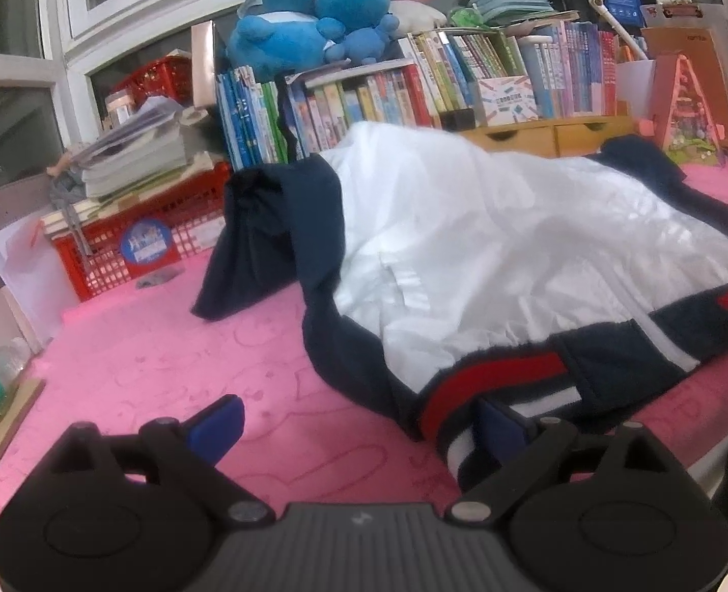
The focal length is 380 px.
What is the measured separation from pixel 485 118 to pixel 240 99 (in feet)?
1.45

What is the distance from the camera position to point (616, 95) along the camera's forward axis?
0.65 meters

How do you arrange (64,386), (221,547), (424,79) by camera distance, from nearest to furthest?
(221,547) → (64,386) → (424,79)

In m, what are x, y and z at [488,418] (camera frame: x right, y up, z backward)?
(0.041, -0.040, -0.116)

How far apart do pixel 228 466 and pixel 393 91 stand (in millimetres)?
648

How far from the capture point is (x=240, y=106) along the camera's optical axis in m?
0.54

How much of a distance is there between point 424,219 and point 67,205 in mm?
605

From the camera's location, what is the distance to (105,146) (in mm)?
479

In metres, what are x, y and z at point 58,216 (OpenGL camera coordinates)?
(-0.540, 0.147, -0.499)

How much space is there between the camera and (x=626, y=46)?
561mm

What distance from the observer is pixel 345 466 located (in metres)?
0.17

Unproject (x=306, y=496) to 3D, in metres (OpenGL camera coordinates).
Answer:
(-0.027, -0.094, -0.158)

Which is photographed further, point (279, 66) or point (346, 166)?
point (279, 66)

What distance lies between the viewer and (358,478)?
0.16 m

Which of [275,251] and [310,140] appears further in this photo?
[310,140]

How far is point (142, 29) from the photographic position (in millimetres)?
582

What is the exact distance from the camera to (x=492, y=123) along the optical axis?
24.96 inches

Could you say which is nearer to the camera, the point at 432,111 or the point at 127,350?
the point at 127,350

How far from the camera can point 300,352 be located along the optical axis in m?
0.27

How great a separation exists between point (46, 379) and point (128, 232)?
31.9 centimetres

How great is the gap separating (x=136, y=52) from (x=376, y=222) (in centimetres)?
77.6

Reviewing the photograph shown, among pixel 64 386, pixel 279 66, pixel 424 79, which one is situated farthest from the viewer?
pixel 424 79

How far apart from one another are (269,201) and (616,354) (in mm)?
292
